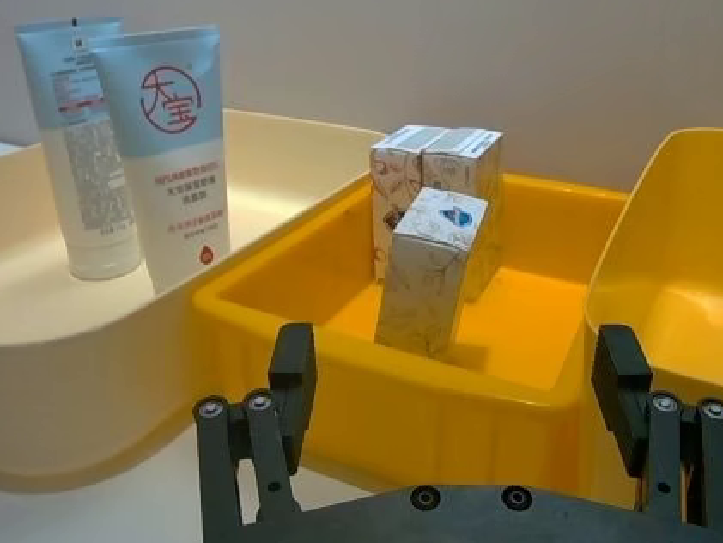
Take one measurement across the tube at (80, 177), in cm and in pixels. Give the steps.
Physical span: about 17.3 cm
Edge pixels: (68, 21), (89, 278)
Apparent span = sqrt((89 - 68)^2 + (278 - 21)^2) = 258 px
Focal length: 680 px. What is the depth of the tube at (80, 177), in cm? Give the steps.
Depth = focal length * physical span / apparent span = 680 * 17.3 / 258 = 45.6 cm
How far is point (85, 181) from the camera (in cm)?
44.2
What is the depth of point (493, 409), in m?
0.252
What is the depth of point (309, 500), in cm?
29.5
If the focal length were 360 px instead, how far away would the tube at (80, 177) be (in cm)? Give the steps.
Depth = focal length * physical span / apparent span = 360 * 17.3 / 258 = 24.1 cm
